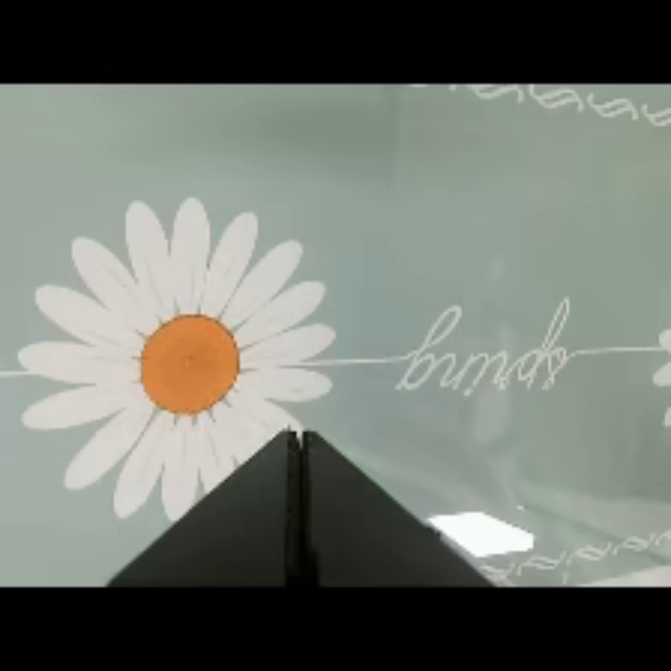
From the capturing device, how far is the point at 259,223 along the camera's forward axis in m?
0.27

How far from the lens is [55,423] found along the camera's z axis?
24.9 centimetres

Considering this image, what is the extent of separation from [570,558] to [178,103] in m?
0.31

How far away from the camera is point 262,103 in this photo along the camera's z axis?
0.843 feet

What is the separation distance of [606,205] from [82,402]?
0.828 feet

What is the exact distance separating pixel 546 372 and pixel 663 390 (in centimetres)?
8.7

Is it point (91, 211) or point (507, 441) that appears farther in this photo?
point (507, 441)

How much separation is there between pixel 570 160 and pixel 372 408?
14.4 cm

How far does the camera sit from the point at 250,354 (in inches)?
10.93

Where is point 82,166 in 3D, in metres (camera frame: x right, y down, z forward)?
(-0.075, -0.059, 0.235)

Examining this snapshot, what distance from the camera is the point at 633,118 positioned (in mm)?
335

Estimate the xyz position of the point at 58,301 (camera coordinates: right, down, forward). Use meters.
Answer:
(-0.085, -0.015, 0.241)

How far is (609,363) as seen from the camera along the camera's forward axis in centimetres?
36.6

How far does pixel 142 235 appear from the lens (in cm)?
24.8

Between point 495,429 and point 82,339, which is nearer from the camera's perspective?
point 82,339

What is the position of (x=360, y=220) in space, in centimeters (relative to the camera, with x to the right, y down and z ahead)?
(1.9, -5.0, 28.6)

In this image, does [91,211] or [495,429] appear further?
[495,429]

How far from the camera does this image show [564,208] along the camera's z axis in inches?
12.98

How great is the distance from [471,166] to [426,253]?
4.1 cm

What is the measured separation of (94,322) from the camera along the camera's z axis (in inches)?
9.74

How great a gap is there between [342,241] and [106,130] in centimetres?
9.7
